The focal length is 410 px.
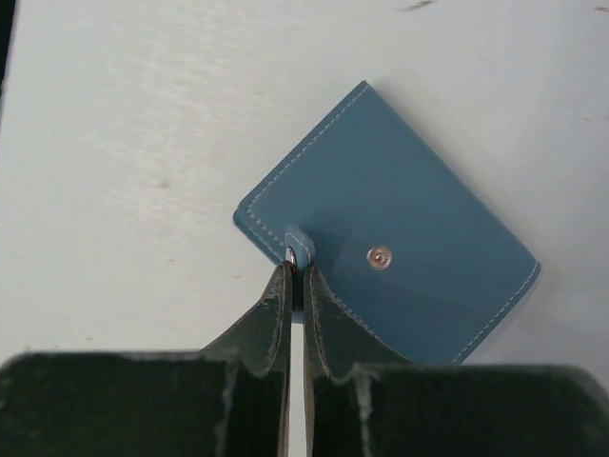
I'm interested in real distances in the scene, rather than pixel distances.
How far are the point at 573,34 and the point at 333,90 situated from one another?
95 millimetres

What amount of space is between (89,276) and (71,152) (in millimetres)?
62

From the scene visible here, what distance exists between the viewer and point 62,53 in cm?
18.3

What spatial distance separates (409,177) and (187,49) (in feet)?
0.359

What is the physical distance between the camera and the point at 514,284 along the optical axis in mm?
163

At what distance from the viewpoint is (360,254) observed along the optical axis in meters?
0.156

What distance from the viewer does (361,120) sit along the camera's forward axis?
6.20 inches

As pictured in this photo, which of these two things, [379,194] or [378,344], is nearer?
[378,344]

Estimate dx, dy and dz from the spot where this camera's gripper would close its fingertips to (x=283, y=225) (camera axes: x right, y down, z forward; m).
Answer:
(-0.006, -0.018, 0.004)

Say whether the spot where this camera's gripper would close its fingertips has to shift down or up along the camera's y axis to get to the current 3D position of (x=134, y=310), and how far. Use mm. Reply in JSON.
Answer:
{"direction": "down", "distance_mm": 25}

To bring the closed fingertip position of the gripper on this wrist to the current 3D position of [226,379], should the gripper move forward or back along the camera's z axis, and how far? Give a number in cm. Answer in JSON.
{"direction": "back", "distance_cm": 11.7}

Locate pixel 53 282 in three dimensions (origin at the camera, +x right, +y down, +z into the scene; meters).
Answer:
(-0.129, 0.028, 0.209)

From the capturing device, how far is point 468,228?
0.161 m

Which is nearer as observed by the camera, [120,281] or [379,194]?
[379,194]

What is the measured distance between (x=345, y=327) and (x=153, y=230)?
135mm

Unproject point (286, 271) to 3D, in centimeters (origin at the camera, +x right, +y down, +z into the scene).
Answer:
(-0.6, 1.4, 13.3)

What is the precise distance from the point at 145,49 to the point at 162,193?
6.4cm

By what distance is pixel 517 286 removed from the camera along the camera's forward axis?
0.536 ft

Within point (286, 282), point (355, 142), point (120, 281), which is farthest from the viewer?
point (120, 281)

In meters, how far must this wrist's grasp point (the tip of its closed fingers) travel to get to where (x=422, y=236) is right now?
0.051

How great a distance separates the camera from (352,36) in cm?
16.8

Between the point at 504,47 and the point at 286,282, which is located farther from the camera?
the point at 504,47

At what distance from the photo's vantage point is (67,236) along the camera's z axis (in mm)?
203

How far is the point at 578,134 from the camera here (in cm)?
16.6

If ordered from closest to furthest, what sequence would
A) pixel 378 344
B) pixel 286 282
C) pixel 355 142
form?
pixel 378 344 → pixel 286 282 → pixel 355 142

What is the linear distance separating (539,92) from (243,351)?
15.8 centimetres

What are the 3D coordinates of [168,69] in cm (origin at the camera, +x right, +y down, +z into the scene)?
(-6.0, -7.0, 17.9)
